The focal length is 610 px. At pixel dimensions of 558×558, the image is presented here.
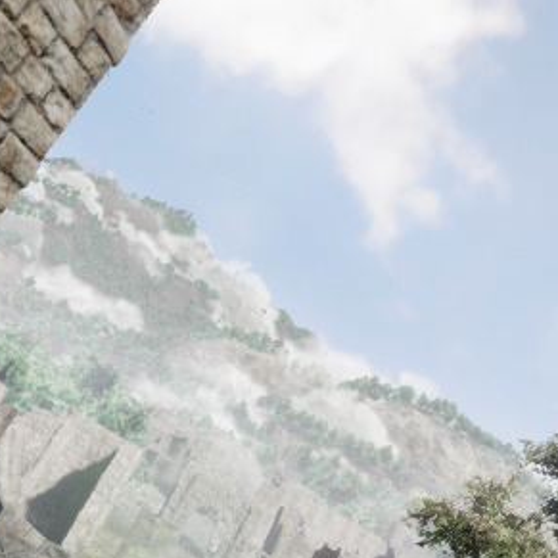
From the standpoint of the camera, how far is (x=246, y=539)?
173 feet

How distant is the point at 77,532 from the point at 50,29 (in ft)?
86.1

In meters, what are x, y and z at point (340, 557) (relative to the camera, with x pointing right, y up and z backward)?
(2.82, -13.64, -30.24)

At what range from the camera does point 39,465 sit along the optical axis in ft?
124

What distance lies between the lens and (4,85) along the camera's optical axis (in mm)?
5370

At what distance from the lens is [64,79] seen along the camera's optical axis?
5.90 meters

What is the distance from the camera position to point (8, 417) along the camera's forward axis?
70.1ft

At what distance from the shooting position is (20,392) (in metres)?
43.9

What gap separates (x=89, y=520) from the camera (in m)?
27.0

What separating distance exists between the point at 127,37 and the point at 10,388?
43028 millimetres

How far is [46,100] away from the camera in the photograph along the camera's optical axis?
19.1 ft

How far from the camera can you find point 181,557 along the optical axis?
45.4m

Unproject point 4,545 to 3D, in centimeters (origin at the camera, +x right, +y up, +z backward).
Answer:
(-1167, -1126, -2464)

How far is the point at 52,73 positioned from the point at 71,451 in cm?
3766

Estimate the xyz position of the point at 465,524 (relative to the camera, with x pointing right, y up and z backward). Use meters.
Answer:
(3.99, -5.41, -13.87)
